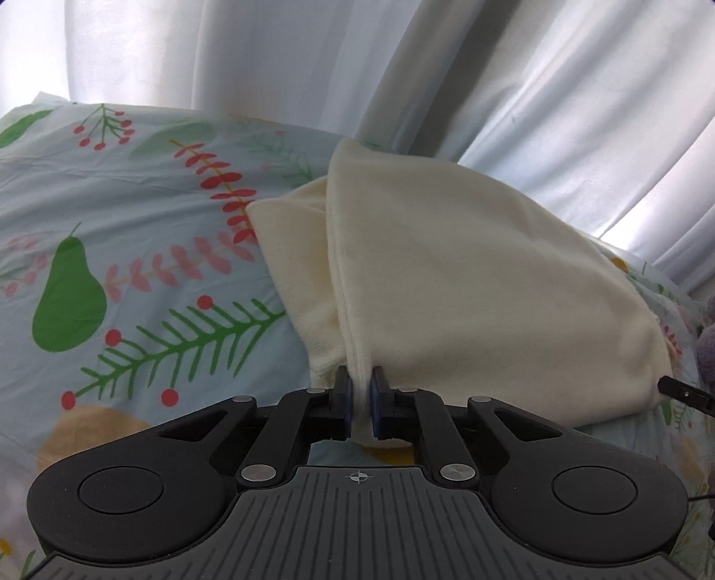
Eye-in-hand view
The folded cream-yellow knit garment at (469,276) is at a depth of 0.233 metres.
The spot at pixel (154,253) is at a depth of 0.196 metres.
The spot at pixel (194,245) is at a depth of 0.211 metres.
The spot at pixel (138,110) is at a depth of 0.266 metres.
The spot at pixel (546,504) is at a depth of 0.046 metres.
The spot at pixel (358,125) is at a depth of 0.355 metres.
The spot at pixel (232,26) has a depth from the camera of 0.236 metres.
